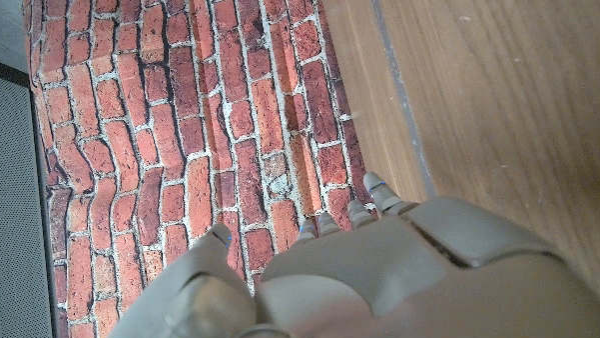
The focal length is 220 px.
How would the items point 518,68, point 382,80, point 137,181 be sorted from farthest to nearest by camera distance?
point 137,181 > point 382,80 > point 518,68

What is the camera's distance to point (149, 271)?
52.3 cm

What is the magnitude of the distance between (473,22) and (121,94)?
730 mm

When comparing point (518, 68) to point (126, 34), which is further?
point (126, 34)

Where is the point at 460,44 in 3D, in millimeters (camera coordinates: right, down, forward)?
(100, -71, 141)

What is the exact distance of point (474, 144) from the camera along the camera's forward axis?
0.480 ft

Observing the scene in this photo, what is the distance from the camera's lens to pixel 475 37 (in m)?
0.128

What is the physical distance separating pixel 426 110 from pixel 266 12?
0.547 m

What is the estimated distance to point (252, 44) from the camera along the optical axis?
0.583 meters

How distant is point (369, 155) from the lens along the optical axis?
417 millimetres

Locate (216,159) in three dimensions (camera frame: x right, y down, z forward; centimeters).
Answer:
(-21.0, -2.1, 55.9)

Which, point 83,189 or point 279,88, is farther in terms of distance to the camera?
point 83,189

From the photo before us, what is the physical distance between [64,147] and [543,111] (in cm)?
86.8

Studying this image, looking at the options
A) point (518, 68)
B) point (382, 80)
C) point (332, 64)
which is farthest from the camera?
point (332, 64)

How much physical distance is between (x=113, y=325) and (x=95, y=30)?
0.702 metres

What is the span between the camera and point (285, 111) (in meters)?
0.537

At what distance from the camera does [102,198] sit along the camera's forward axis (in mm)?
581

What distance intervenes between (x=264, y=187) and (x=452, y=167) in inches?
15.67

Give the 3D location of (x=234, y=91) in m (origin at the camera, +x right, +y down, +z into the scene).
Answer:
(-0.166, -0.178, 0.567)

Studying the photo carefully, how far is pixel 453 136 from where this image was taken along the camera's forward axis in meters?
0.166

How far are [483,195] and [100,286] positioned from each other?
76.6 centimetres

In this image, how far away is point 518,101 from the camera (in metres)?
0.111
